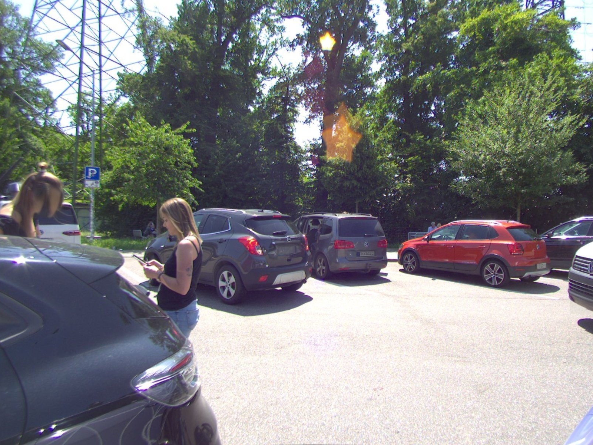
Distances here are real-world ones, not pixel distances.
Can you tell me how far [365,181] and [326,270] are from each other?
35.3 feet

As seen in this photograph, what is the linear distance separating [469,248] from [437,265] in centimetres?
102

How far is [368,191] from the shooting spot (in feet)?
59.7

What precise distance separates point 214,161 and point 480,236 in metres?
21.5

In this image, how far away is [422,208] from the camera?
2411cm

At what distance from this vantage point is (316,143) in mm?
30894

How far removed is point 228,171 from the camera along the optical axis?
88.6ft

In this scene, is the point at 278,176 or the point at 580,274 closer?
the point at 580,274

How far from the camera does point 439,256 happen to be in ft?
30.8

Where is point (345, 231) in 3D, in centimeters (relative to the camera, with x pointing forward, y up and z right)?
(921, -22, 123)

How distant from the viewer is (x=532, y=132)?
1706cm

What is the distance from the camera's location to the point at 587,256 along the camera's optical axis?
201 inches

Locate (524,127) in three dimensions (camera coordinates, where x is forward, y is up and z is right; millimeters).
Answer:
(18159, 4689, 11629)

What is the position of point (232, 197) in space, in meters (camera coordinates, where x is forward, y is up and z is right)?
(27.81, 1.79, -4.77)

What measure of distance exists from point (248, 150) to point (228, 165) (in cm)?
212

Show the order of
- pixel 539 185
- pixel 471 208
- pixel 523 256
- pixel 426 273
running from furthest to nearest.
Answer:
1. pixel 471 208
2. pixel 539 185
3. pixel 426 273
4. pixel 523 256

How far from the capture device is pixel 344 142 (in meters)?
18.0

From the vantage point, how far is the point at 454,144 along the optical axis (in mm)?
22768

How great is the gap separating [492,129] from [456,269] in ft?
39.3

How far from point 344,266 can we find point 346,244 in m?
0.51

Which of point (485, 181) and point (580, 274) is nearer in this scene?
point (580, 274)

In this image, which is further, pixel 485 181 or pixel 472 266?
pixel 485 181

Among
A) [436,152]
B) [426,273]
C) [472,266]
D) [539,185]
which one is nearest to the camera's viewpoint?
[472,266]
